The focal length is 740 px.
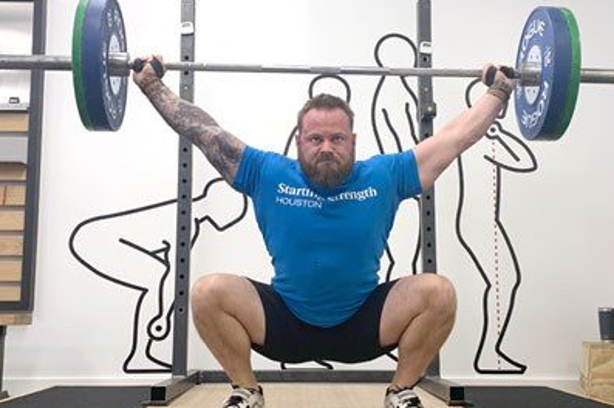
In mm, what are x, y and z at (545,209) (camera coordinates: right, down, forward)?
(1212, 28, 3746)

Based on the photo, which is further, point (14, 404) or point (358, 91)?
point (358, 91)

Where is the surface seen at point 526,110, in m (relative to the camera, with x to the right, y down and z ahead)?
(0.71, -0.30, 2.38)

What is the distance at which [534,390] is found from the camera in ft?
9.33

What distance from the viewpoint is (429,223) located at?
9.24ft

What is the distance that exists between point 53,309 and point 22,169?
2.35 ft

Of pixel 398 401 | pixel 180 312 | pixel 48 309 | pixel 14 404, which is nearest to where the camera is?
pixel 398 401

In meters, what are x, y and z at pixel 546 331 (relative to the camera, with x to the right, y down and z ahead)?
(1.20, 0.64, 3.67)

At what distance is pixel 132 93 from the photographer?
381 cm

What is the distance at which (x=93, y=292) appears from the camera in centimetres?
370

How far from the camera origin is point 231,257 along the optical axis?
3.73 metres

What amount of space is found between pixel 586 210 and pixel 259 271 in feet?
5.55

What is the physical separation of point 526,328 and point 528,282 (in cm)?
23

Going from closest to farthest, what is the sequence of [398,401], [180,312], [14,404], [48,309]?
[398,401]
[14,404]
[180,312]
[48,309]

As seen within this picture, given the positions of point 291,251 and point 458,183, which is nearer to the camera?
point 291,251

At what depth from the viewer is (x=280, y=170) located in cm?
203

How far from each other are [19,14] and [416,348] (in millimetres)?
2924

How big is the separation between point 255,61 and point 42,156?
1.18 metres

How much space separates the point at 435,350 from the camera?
2.00m

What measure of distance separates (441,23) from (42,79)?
6.79ft

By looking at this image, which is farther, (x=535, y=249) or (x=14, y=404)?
(x=535, y=249)

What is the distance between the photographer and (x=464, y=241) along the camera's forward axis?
12.3 feet

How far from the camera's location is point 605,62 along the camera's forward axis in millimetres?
3867
